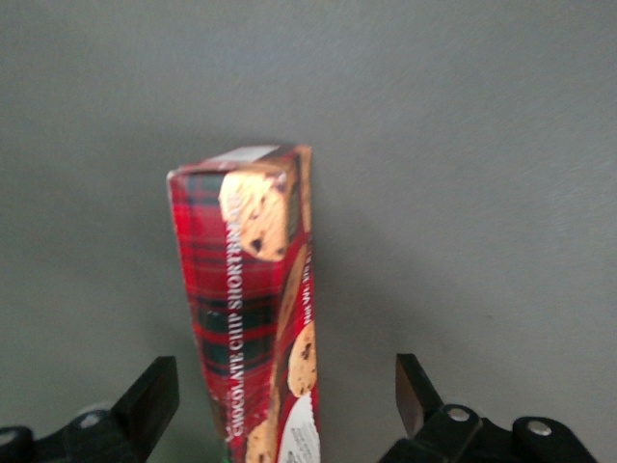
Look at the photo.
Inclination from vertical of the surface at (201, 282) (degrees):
75
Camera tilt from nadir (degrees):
16
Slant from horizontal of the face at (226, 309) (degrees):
7
